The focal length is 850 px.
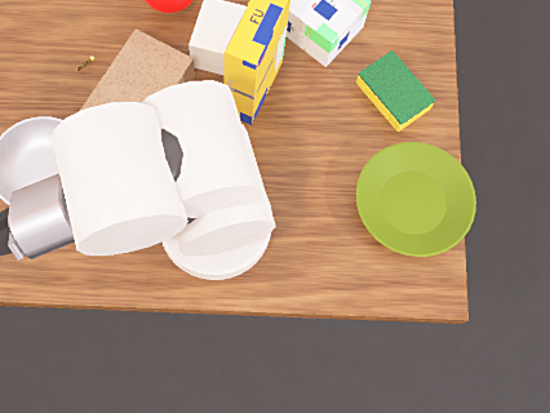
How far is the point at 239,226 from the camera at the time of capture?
878 millimetres

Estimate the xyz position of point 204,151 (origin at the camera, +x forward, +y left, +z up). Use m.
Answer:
(0.811, 0.067, 0.053)

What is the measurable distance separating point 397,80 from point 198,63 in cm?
26.2

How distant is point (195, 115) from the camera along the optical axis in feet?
2.697

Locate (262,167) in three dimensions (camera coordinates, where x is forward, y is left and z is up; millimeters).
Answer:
(1091, 16, 51)

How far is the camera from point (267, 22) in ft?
3.138

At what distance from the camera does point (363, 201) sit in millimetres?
1065

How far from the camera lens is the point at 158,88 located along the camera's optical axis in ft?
3.464

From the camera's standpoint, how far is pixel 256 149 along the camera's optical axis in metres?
1.098

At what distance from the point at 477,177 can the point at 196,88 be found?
1328mm

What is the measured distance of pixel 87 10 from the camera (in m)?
1.144

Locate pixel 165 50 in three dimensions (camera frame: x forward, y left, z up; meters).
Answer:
(1.072, 0.139, 0.198)

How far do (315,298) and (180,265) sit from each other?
0.559ft

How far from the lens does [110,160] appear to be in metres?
0.767

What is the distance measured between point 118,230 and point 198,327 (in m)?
1.148

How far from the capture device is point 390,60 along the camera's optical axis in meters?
1.114

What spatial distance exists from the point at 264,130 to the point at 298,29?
5.56 inches
